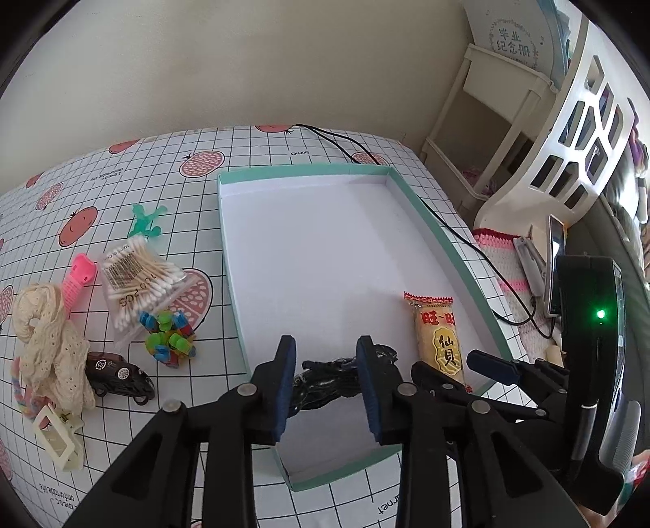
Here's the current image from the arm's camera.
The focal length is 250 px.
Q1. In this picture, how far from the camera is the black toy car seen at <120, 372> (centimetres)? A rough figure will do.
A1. 12 cm

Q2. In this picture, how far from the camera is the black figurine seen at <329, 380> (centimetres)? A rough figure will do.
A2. 14 cm

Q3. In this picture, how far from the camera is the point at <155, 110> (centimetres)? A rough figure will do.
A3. 32 cm

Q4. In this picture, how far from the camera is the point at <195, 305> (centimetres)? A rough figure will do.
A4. 19 cm

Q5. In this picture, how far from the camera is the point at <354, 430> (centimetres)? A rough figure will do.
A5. 16 cm

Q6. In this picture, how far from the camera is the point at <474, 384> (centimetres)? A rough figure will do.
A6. 19 cm

